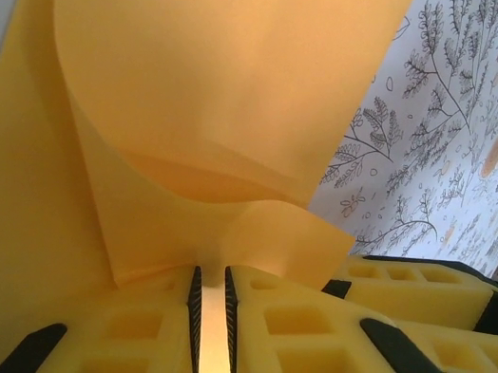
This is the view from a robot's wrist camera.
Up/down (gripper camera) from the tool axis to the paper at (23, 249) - Up
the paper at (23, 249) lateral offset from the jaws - Left 3.4 centimetres
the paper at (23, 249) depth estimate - 6.5 centimetres
